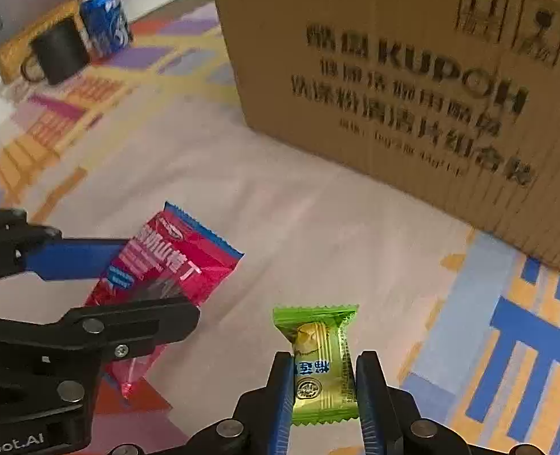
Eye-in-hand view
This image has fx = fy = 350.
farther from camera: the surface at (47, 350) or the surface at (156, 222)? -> the surface at (156, 222)
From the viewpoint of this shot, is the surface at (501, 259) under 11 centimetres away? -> no
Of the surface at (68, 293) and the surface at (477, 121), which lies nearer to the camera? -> the surface at (477, 121)
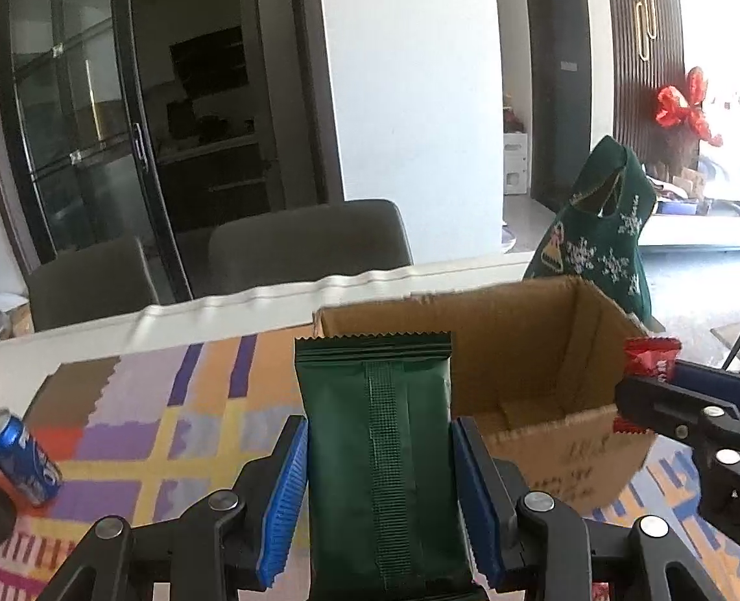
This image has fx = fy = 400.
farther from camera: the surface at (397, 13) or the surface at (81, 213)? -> the surface at (81, 213)
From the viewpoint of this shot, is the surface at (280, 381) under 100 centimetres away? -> yes
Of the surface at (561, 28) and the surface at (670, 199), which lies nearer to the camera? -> the surface at (670, 199)
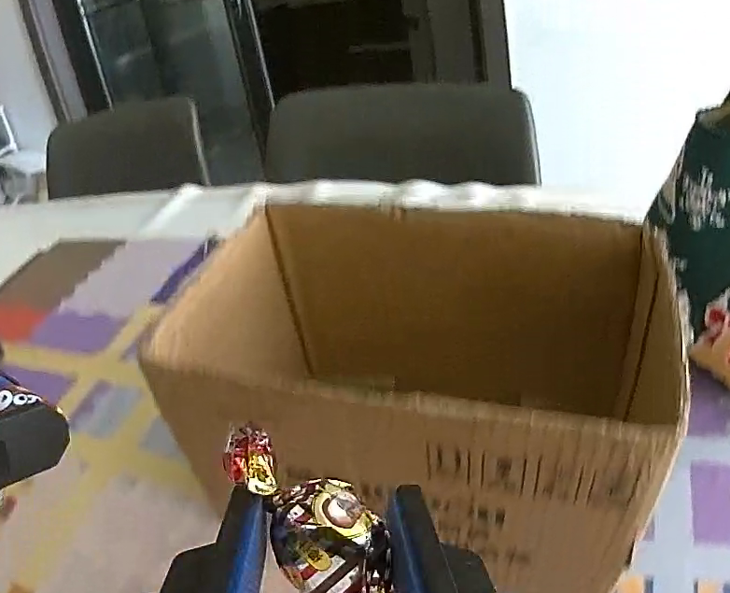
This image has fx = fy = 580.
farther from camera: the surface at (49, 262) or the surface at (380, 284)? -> the surface at (49, 262)
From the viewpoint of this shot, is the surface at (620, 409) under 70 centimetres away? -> yes
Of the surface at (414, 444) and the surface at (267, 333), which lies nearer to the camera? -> the surface at (414, 444)
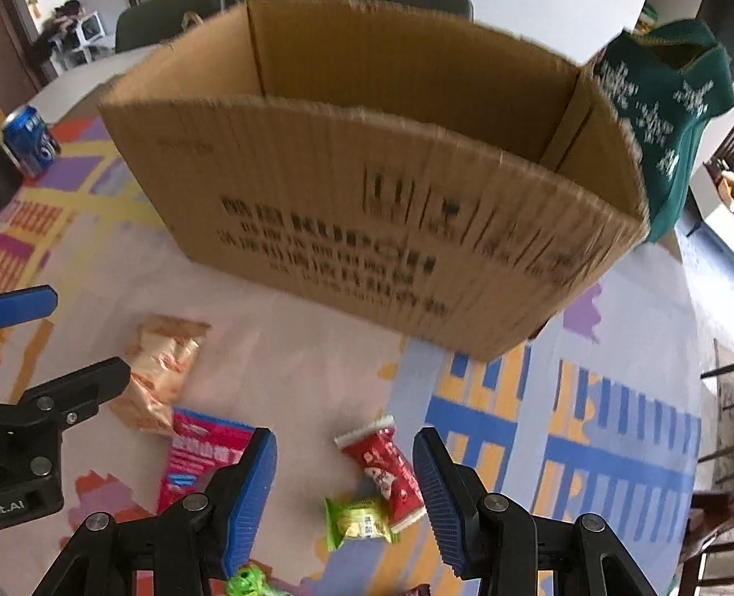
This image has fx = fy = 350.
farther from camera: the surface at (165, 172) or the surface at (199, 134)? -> the surface at (165, 172)
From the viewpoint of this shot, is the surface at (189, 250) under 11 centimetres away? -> no
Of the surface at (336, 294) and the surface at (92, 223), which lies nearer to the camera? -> the surface at (336, 294)
